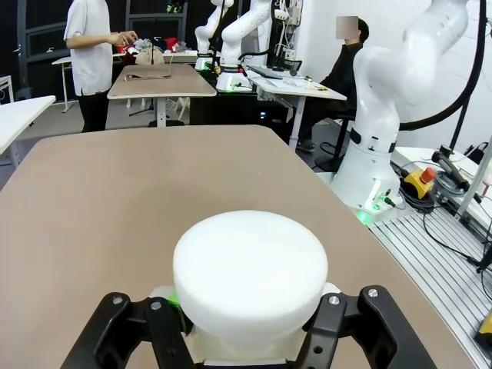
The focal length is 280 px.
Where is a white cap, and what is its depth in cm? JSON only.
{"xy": [251, 268], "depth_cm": 9.4}
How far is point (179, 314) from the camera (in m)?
0.100
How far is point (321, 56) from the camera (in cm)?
354.6
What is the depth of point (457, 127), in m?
1.073
